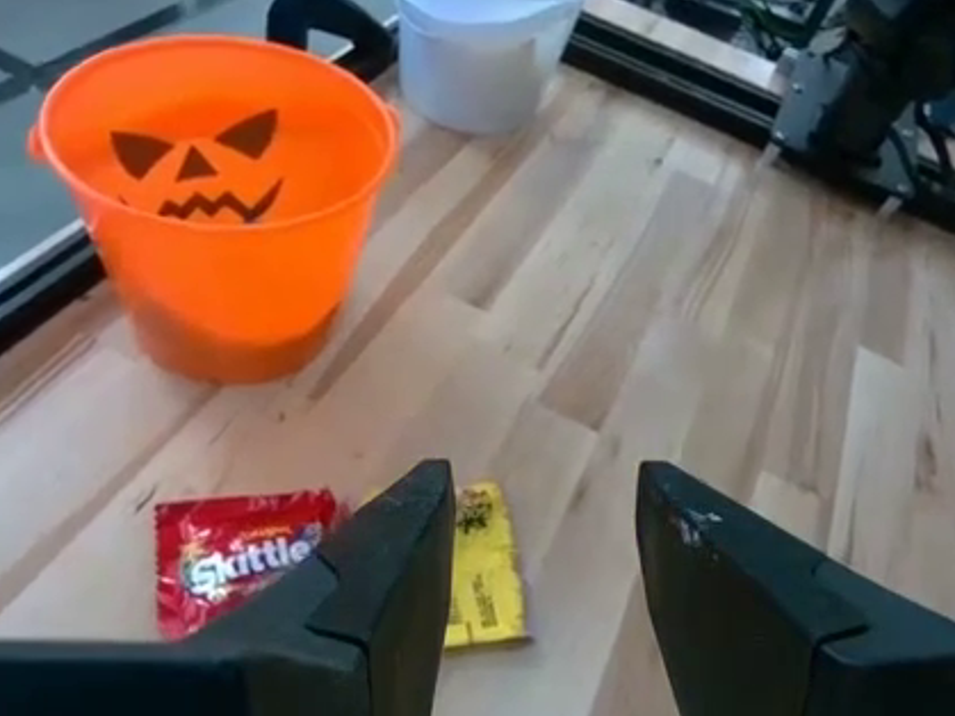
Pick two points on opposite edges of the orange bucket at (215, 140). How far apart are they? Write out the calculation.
Actual size ≈ 15.9 cm
Edge pixels: (141, 342), (251, 40)
Size in the image = √((251 - 141)² + (342 - 40)²) = 321 px
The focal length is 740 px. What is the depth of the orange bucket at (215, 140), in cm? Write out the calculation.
Depth = focal length · actual size / size in the image = 740 · 15.9 / 321 = 36.7 cm
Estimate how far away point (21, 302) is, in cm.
35.6
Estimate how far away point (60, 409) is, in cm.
34.3
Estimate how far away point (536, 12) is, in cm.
47.9
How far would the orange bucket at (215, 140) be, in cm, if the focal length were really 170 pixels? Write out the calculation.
Depth = focal length · actual size / size in the image = 170 · 15.9 / 321 = 8.4 cm
